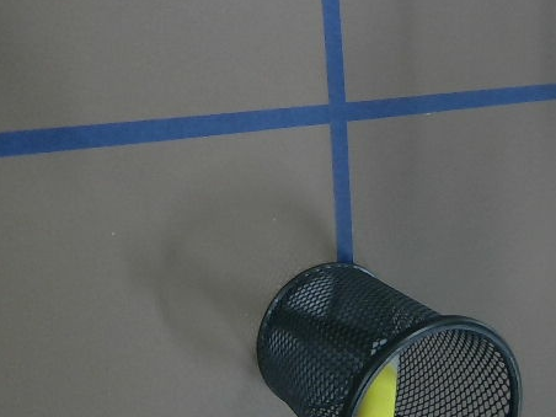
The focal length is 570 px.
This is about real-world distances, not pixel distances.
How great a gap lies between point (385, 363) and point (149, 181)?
13.1 cm

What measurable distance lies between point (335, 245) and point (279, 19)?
0.399 feet

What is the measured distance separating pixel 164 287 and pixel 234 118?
0.287ft

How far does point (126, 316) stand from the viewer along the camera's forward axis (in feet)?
0.896

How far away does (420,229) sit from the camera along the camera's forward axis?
12.98 inches

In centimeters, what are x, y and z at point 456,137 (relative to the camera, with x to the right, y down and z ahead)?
(10.5, -4.2, 32.9)

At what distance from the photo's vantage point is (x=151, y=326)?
279 mm

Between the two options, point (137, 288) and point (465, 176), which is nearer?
point (137, 288)

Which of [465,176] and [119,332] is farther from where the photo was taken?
[465,176]

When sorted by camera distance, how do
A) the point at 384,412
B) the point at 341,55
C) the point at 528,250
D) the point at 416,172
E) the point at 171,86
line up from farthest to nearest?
the point at 528,250 > the point at 416,172 > the point at 341,55 > the point at 171,86 > the point at 384,412

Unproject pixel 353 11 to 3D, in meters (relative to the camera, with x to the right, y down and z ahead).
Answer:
(0.039, -0.102, 0.289)

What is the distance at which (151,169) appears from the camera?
26.5 centimetres

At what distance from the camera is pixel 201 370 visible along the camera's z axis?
11.53 inches

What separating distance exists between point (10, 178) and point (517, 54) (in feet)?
0.929

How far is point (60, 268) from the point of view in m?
0.258

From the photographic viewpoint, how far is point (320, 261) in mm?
308

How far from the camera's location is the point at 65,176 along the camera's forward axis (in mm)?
252

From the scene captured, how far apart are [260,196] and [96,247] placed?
0.080m

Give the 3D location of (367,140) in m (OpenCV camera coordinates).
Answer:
(0.048, -0.037, 0.306)

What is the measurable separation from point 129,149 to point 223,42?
0.216 ft

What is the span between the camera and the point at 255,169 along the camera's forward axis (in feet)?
0.933

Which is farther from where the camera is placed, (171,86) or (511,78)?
(511,78)

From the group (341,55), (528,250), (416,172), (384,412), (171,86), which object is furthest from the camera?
(528,250)
